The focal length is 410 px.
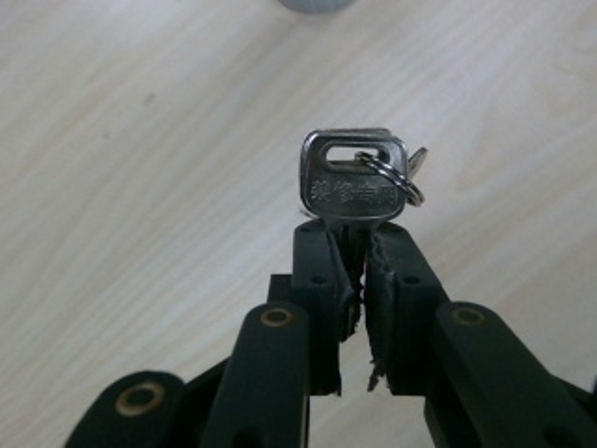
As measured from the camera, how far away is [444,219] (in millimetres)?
194

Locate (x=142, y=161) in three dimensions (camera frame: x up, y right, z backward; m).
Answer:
(0.036, -0.089, -0.237)

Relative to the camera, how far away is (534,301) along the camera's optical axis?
0.591ft

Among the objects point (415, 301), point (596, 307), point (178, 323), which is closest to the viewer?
point (415, 301)

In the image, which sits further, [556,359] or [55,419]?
[55,419]

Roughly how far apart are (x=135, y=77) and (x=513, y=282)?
0.776ft

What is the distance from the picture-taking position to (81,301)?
0.235m

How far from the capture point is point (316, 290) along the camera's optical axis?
7.7 cm

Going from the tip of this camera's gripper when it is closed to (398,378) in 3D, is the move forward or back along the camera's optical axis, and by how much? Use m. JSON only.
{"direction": "back", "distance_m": 0.034}

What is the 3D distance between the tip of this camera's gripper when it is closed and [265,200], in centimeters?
11.0

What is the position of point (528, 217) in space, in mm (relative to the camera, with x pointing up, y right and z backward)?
(3, 108, -185)

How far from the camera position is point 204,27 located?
0.238 meters

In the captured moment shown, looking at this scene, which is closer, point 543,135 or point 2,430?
point 543,135

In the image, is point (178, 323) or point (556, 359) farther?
point (178, 323)

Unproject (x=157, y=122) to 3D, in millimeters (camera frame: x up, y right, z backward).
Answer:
(59, -81, -238)

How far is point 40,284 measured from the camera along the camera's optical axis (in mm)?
243

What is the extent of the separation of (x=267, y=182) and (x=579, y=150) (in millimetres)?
152

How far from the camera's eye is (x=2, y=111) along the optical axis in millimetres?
267

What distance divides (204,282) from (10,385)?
0.133 m

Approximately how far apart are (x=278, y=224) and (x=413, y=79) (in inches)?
4.02

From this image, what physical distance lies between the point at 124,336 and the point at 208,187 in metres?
0.094

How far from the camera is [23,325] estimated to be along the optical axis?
0.242m

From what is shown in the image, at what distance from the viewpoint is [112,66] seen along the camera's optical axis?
250 millimetres

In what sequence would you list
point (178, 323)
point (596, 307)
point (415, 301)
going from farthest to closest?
point (178, 323) > point (596, 307) > point (415, 301)

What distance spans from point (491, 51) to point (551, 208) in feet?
0.272

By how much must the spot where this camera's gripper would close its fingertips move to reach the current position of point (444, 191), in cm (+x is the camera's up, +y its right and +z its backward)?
(2.4, 5.7, -8.2)

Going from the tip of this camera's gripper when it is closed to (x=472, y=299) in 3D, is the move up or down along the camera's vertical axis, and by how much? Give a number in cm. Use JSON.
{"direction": "down", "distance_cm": 2.8}
